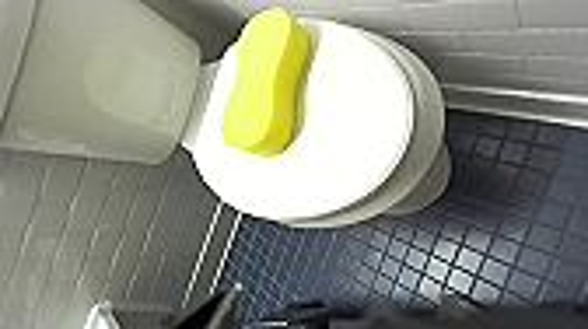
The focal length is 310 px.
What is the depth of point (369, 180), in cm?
40.6
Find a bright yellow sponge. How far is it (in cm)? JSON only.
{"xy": [257, 127], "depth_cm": 47.7}
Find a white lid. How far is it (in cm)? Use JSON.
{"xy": [299, 183], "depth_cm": 48.2}
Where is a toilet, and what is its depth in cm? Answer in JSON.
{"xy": [113, 96], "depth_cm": 63.9}
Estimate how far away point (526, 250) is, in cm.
61.3
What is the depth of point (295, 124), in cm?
50.5
